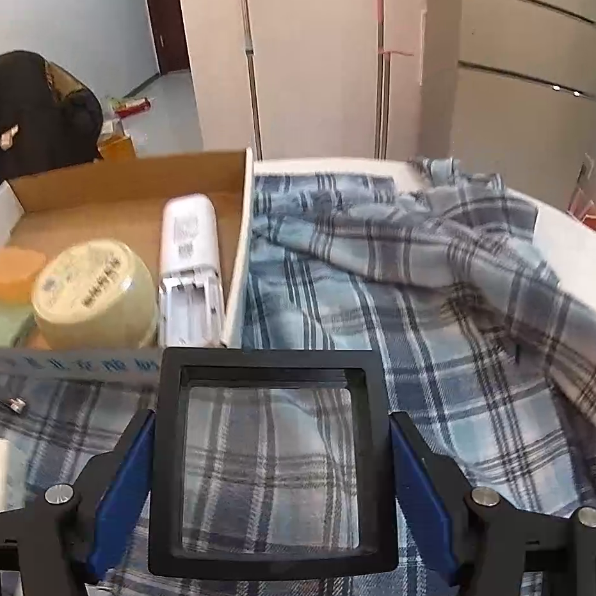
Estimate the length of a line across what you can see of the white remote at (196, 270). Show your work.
Real size ≈ 3.8 cm
Opposite edges: (160, 271), (220, 270)
Size in pixels = √((220 - 160)² + (271 - 270)²) = 60 px
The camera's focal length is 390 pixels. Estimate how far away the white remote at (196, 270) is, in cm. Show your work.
Distance = focal length × real size / size in pixels = 390 × 3.8 / 60 = 24.7 cm
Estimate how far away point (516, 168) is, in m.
1.024
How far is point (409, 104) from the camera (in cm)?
134.1
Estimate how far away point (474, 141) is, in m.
1.003
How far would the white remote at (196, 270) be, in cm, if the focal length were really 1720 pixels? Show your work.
Distance = focal length × real size / size in pixels = 1720 × 3.8 / 60 = 108.9 cm
